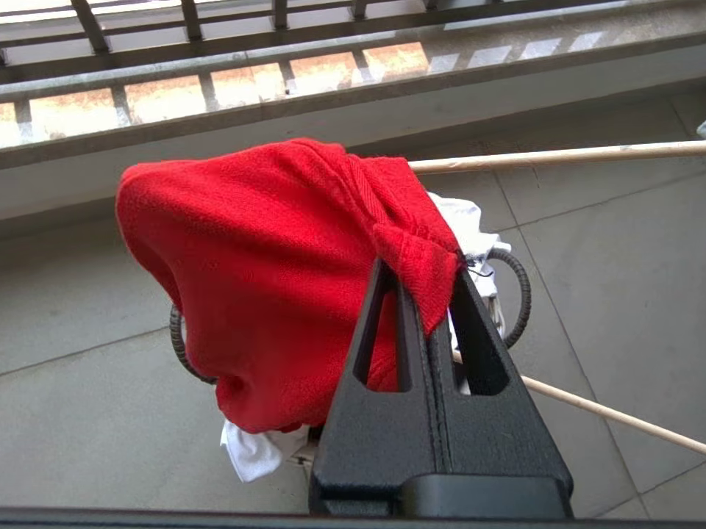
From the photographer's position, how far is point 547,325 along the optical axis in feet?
3.288

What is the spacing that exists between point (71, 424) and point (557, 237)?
3.397 feet

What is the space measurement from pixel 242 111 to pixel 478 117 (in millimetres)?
523

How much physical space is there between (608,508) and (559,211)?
632 mm

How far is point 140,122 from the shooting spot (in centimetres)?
71.8

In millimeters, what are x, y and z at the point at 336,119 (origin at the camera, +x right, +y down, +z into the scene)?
(-29, -261, 863)

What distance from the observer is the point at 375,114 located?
0.886 metres

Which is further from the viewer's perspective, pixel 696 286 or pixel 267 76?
pixel 696 286

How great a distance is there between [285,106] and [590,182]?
77.0cm

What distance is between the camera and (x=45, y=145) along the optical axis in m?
0.694

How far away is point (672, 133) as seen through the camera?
1216 millimetres

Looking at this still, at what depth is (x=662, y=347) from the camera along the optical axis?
3.349ft

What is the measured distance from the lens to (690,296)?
107.0cm

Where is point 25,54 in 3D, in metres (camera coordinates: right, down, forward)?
(-0.443, -0.285, 0.665)

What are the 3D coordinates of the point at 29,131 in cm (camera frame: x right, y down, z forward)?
(-45.4, -18.8, 69.0)

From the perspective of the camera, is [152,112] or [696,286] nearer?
[152,112]

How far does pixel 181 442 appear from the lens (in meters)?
0.844

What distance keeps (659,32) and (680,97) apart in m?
0.417

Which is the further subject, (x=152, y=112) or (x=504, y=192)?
(x=504, y=192)

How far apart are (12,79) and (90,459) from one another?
602 millimetres

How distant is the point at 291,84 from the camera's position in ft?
2.548
